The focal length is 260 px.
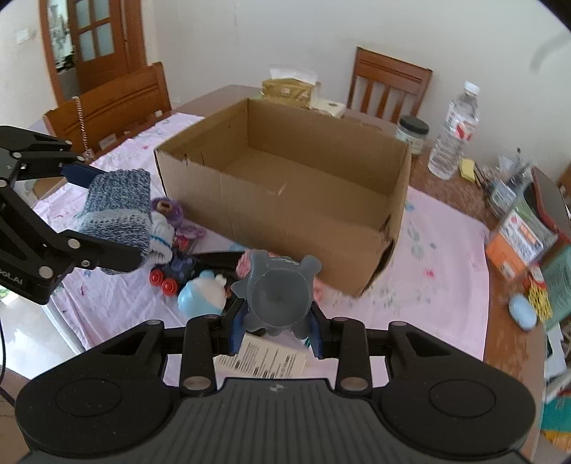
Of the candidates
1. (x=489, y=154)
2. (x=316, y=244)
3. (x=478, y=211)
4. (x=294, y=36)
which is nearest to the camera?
(x=316, y=244)

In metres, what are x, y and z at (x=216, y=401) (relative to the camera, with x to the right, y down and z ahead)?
(-0.013, 0.034, 0.050)

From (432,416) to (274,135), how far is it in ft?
1.51

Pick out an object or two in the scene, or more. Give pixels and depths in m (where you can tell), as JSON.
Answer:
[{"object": "pink cloth", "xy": [446, 285], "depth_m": 0.304}, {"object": "printed leaflet", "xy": [264, 359], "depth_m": 0.222}, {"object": "light blue case", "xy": [523, 312]}, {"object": "orange packet", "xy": [517, 239]}, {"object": "grey rubber toy", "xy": [276, 296], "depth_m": 0.123}, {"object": "toy car", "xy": [175, 273], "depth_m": 0.264}]

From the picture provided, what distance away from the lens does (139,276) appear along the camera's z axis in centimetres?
29.5

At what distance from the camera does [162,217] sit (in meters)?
0.27

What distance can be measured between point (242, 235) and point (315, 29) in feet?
4.38

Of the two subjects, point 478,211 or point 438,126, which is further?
point 438,126

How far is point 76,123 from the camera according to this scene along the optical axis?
485 mm

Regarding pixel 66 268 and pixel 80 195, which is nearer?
pixel 66 268

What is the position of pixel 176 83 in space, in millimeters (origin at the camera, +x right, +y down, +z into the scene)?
(-777, -1254, 1681)

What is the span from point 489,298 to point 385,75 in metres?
1.15

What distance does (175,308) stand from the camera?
273 mm

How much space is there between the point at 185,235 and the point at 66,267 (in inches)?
8.90

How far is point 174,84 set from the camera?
66.77 inches

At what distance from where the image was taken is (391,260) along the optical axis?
328 mm

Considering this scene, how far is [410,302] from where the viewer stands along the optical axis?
0.29 meters

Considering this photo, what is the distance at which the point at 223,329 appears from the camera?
9.4 cm
